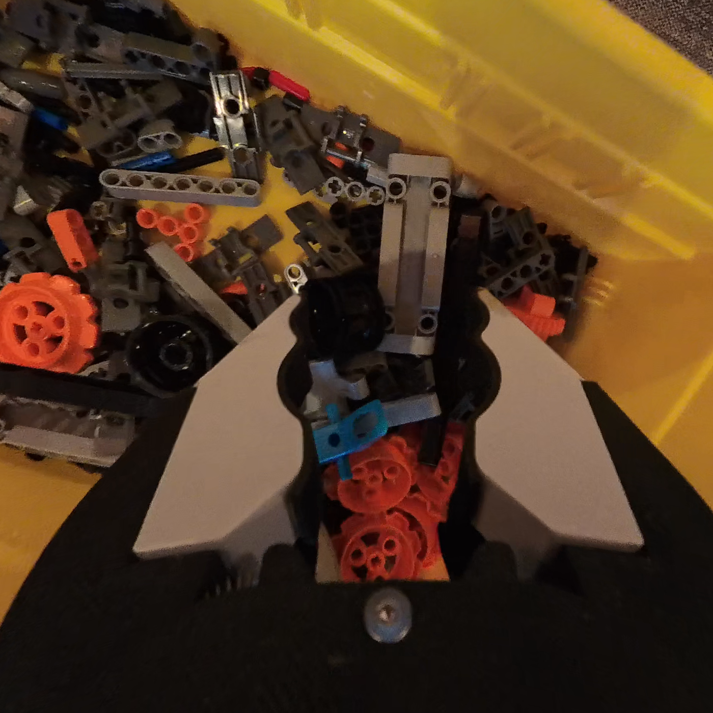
Q1. distance camera the teal connector at <353, 427>
A1. Looks like 15.2 centimeters.

Q2. distance camera the yellow bin at <514, 41>
A2. Looks like 7.3 centimeters.

Q3. distance camera the black wheel at <342, 319>
A3. Looks like 14.3 centimeters.

